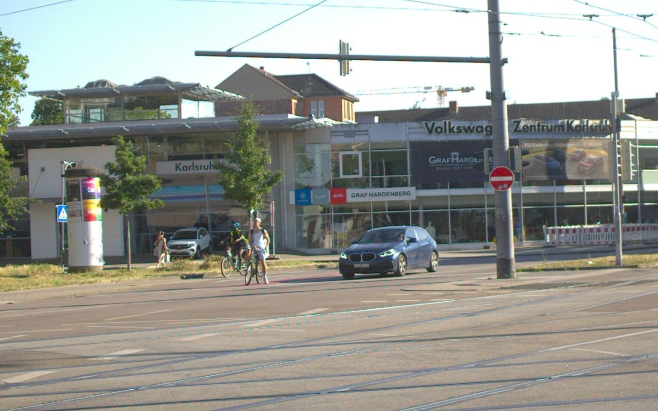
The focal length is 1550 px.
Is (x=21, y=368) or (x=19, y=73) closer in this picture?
(x=21, y=368)

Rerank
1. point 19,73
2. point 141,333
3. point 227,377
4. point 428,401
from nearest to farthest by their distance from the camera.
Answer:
1. point 428,401
2. point 227,377
3. point 141,333
4. point 19,73

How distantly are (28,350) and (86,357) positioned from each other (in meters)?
1.93

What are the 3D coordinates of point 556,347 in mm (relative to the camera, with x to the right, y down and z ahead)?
(2666, 1650, 18118)

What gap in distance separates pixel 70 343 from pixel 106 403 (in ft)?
25.9

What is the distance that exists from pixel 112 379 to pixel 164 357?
2366 millimetres

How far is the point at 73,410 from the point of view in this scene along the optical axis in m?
13.3

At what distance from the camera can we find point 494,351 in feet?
58.5

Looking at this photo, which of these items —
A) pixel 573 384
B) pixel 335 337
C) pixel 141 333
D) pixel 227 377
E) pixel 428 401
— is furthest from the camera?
pixel 141 333

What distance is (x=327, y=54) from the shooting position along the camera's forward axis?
3955cm

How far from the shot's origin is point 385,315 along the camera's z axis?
85.3 ft

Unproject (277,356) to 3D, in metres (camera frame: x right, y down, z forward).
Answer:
(-0.60, 1.76, 18.09)

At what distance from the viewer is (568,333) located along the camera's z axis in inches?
813

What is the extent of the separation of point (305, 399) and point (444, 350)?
486 cm

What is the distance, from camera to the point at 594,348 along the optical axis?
18.0 m

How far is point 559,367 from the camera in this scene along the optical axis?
15.6 m

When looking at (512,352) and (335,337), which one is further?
(335,337)

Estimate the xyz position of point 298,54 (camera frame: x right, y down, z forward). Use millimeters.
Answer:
(-785, -3849, 39876)

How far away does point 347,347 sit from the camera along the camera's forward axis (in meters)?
19.4

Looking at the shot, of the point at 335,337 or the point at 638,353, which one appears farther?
the point at 335,337

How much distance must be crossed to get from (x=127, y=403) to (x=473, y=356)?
494 centimetres

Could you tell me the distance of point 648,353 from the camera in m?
16.9

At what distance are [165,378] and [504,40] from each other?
76.1ft
